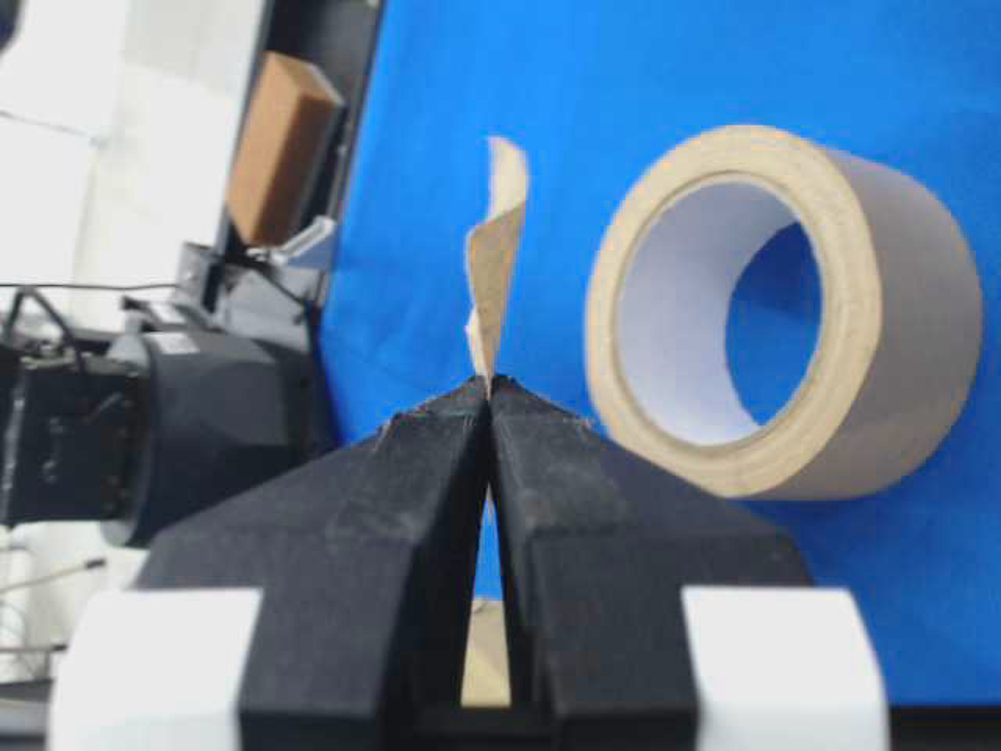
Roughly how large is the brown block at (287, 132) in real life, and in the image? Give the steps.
Real size ≈ 11.7 cm
Opposite edges: (253, 244), (309, 64)
Size in pixels = sqrt((309 - 253)^2 + (244 - 64)^2) = 189 px
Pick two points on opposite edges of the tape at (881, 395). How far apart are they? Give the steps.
Real size ≈ 11.4 cm
Opposite edges: (598, 260), (969, 388)
Size in pixels = sqrt((969 - 598)^2 + (388 - 260)^2) = 392 px
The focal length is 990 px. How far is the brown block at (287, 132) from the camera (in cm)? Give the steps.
Depth = focal length * real size / size in pixels = 990 * 11.7 / 189 = 61.3 cm
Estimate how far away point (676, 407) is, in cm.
30.6
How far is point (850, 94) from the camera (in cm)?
30.2
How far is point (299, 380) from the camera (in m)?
0.559
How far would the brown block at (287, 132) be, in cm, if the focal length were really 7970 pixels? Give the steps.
Depth = focal length * real size / size in pixels = 7970 * 11.7 / 189 = 493.4 cm
